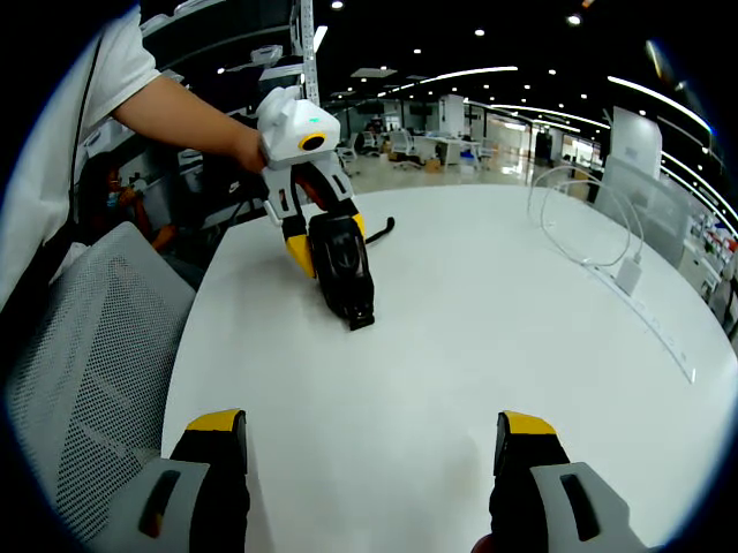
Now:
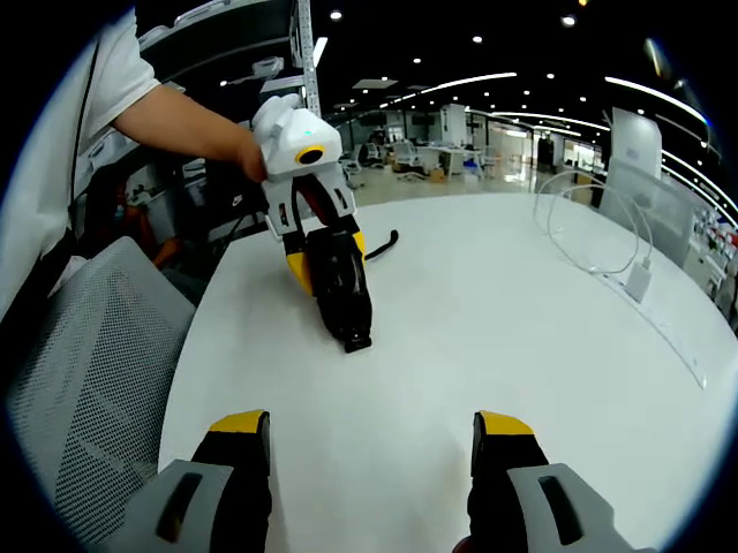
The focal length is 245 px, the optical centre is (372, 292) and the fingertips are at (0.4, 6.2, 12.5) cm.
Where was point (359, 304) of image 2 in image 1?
[362, 285]
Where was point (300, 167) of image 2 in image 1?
[302, 154]
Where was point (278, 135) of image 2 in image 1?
[283, 122]
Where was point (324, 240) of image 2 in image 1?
[326, 223]
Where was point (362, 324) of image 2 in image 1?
[366, 302]
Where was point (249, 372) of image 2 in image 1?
[251, 353]
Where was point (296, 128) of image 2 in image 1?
[301, 116]
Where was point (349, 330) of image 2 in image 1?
[353, 309]
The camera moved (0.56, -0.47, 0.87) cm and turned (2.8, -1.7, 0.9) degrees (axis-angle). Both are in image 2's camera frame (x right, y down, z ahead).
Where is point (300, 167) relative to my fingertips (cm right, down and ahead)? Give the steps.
Match in image 1: (302, 154)
Lens distortion: too large to triangulate
Depth by eye ≈ 20.3 cm
Right of the camera ≈ -6.8 cm
Down from the camera ≈ -11.9 cm
Offset = (right, down, depth) - fingertips = (-6.8, -11.9, 20.3) - (0.4, 6.2, 12.5) = (-7.2, -18.1, 7.8) cm
Between the fingers? no
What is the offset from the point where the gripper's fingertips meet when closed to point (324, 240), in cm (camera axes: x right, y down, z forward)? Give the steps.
Match in image 1: (326, 223)
Lens distortion: small
With the camera's turn undone = (326, 223) rotated by (-2.8, 1.7, -0.9) degrees = (333, 237)
Parallax in x = 333 - 324 = 9 px, too small to triangulate
Depth by eye ≈ 20.8 cm
Right of the camera ≈ -4.2 cm
Down from the camera ≈ -4.6 cm
Offset = (right, down, depth) - fingertips = (-4.2, -4.6, 20.8) - (0.4, 6.2, 12.5) = (-4.6, -10.8, 8.3) cm
Between the fingers? no
